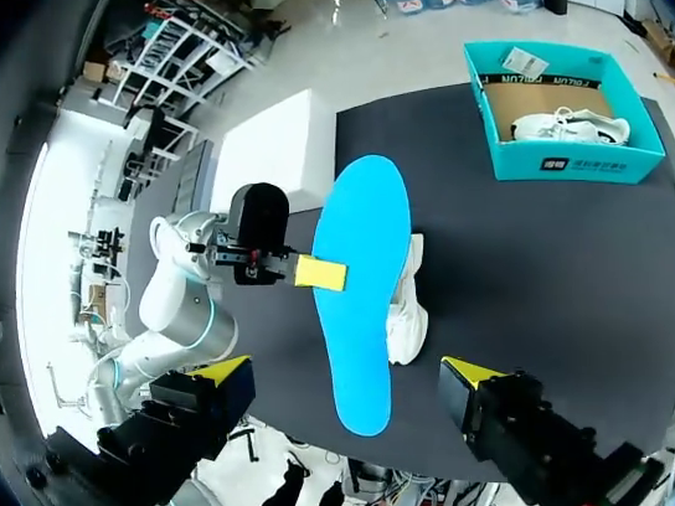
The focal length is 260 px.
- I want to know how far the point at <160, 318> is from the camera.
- 0.312 metres
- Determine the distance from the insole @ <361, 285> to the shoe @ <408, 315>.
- 0.286 metres
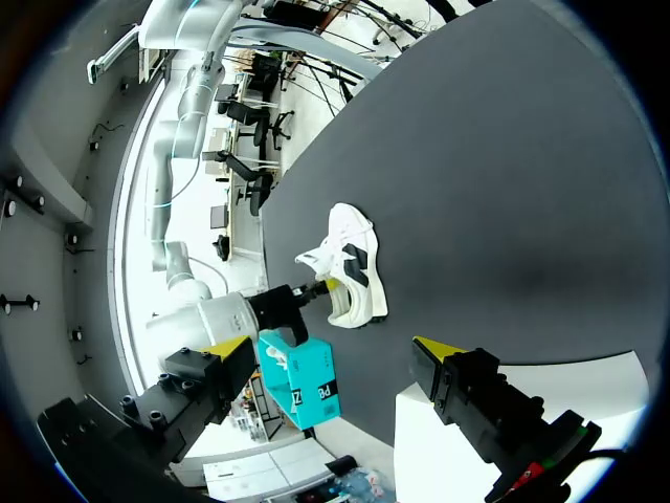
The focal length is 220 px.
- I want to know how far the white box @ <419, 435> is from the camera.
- 0.217 metres
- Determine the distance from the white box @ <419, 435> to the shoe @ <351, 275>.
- 0.321 metres
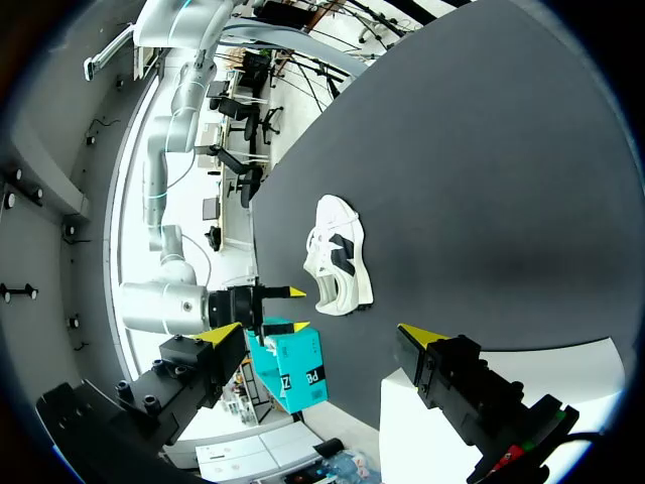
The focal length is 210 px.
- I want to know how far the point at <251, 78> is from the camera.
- 3.239 metres
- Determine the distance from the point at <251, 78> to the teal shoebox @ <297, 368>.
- 4.926 metres
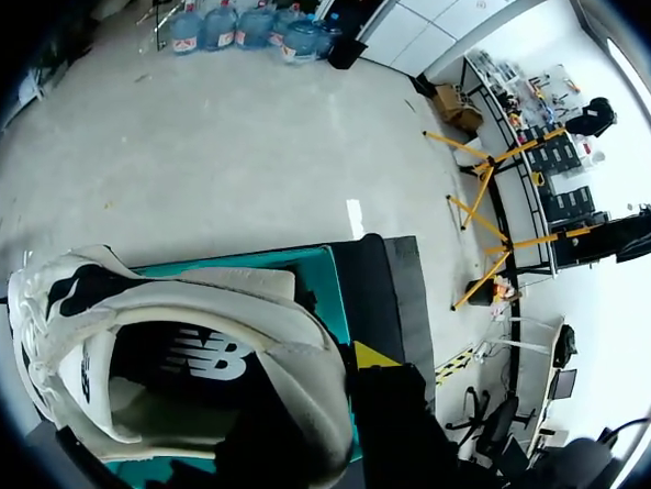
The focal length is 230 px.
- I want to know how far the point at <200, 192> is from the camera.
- 1.046 metres
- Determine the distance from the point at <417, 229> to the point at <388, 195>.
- 0.323 metres
